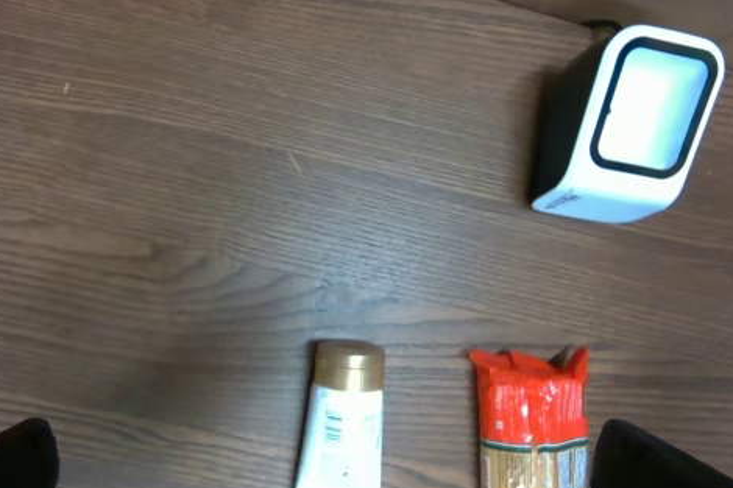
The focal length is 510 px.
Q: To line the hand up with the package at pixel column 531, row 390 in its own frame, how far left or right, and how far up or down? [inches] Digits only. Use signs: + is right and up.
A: (6.1, -6.5)
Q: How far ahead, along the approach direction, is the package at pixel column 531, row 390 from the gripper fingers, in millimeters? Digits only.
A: 218
